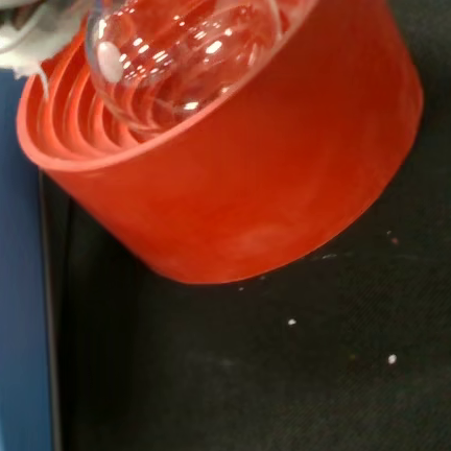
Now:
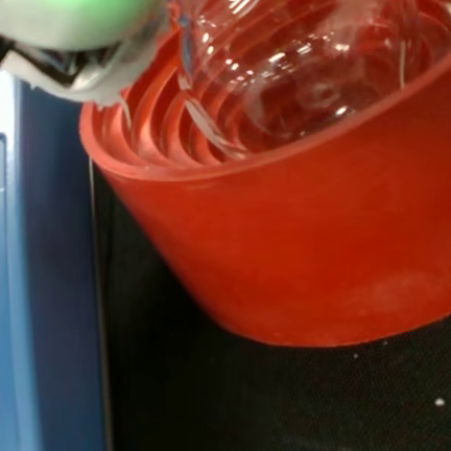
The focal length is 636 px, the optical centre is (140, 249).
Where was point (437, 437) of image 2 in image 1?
[286, 348]
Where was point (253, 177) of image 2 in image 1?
[129, 166]
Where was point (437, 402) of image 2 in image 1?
[290, 322]
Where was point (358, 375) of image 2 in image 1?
[241, 303]
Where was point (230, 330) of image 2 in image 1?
[156, 272]
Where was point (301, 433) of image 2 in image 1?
[197, 350]
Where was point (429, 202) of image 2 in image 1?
[268, 172]
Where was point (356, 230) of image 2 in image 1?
[216, 197]
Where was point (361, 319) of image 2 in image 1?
[241, 261]
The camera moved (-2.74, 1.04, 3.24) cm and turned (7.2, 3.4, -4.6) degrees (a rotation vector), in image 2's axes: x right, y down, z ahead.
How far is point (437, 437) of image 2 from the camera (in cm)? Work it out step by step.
Match in image 1: (286, 348)
Lens distortion: small
With the camera's turn undone = (286, 348) rotated by (-7.2, -3.4, 4.6) degrees = (239, 440)
Disparity in x = 239 - 437 = -198 px
Pixels from centre = 239 - 140 = 99 px
Depth = (focal length × move right - pixels from centre × move ahead) / disparity = (636 × (-2.74) - 99 × 3.24) / (-198) = (-1742.64 - 320.76) / (-198) = -2063.4 / (-198) = 10.4 cm
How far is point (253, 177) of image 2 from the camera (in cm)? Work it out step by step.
Match in image 1: (129, 166)
Lens distortion: small
With the camera's turn undone = (129, 166) rotated by (-7.2, -3.4, 4.6) degrees = (95, 244)
Disparity in x = 95 - 253 = -158 px
Pixels from centre = 95 - 140 = -45 px
Depth = (focal length × move right - pixels from centre × move ahead) / disparity = (636 × (-2.74) - (-45) × 3.24) / (-158) = (-1742.64 - (-145.8)) / (-158) = -1596.84 / (-158) = 10.1 cm
